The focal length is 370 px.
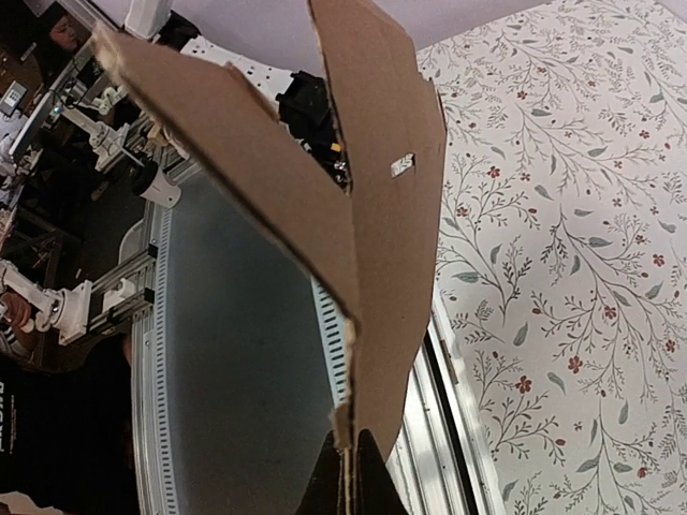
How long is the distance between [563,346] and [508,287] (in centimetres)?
9.8

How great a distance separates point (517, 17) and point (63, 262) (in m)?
3.565

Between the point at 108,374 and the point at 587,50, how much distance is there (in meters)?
1.247

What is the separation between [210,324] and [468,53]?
68.2cm

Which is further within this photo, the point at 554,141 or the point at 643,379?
the point at 554,141

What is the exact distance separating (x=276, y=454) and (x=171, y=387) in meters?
0.256

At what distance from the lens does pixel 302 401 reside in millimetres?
464

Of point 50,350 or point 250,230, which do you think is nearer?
point 250,230

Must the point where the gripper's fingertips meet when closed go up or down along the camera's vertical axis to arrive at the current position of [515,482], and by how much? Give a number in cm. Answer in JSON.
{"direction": "down", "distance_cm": 19.3}

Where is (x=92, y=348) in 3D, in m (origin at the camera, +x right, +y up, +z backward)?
(-0.686, -0.253, -0.812)

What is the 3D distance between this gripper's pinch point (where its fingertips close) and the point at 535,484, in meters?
0.351

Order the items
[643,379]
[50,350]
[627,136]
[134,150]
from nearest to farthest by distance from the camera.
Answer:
[643,379], [627,136], [134,150], [50,350]

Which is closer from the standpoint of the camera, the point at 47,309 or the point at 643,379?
the point at 643,379

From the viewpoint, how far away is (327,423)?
0.437 m

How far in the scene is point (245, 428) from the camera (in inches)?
19.03

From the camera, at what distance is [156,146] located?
3.281 ft

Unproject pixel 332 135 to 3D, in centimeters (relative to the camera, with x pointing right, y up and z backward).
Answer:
(-2.1, 19.5, -57.8)

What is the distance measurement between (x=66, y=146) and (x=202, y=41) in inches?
127.42

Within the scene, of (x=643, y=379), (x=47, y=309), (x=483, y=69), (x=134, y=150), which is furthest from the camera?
(x=134, y=150)

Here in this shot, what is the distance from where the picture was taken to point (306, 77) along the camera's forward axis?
1.670 feet

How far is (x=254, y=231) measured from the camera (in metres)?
0.633

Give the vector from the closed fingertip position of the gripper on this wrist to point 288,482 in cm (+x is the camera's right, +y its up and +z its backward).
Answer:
(-7.7, -25.1, -32.9)

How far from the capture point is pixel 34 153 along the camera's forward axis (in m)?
2.278

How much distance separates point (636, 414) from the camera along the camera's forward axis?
0.282m

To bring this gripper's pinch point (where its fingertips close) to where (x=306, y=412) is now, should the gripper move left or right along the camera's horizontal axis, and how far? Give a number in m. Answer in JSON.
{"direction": "left", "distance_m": 0.052}

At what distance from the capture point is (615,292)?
345mm

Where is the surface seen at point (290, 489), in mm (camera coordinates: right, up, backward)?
(-73, -313, -416)
